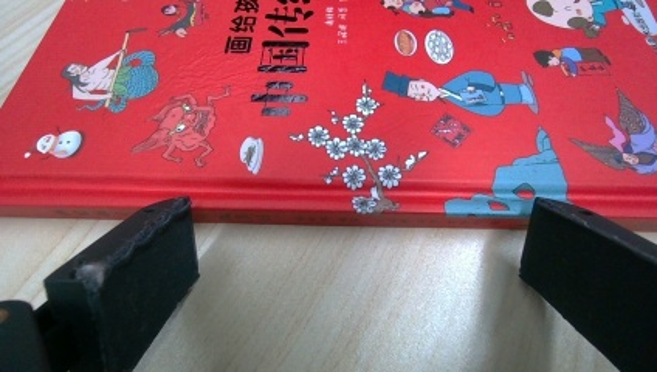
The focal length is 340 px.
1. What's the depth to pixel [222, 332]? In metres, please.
~0.088m
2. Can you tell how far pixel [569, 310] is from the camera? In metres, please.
~0.072m
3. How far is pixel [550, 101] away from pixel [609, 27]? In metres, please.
~0.045m
